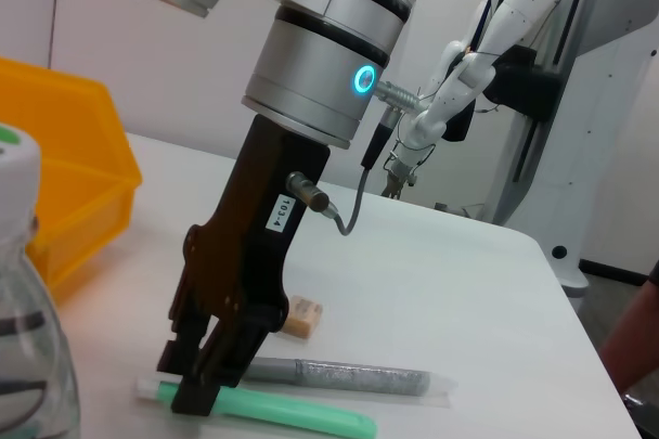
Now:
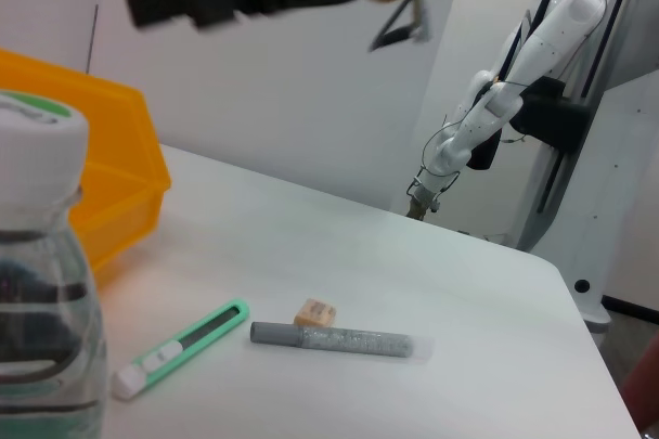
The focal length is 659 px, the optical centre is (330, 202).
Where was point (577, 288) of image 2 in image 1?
[554, 255]
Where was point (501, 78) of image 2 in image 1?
[473, 48]
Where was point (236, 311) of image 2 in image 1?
hidden
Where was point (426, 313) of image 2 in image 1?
[410, 298]
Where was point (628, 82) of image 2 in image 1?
[599, 48]
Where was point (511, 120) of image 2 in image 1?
[484, 91]
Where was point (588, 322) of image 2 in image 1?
[565, 287]
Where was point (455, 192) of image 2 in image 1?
[432, 163]
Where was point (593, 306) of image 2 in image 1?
[570, 271]
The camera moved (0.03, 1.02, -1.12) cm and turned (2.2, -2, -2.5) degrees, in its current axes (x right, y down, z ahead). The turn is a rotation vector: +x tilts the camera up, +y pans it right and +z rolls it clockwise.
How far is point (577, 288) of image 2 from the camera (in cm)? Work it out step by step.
Match in image 1: (554, 255)
Lens distortion: small
With the camera's turn undone = (554, 255) rotated by (-2.2, 2, 2.5) degrees = (578, 292)
Shift in y = 292 − 288 = 4 px, too small to triangulate
Estimated depth ≈ 204.6 cm
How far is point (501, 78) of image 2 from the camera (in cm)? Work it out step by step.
Match in image 1: (473, 48)
Lens distortion: small
With the camera's turn undone = (473, 48) rotated by (-2.2, 2, 2.5) degrees = (502, 80)
Shift in y = 80 − 78 = 2 px, too small to triangulate
Estimated depth ≈ 204.3 cm
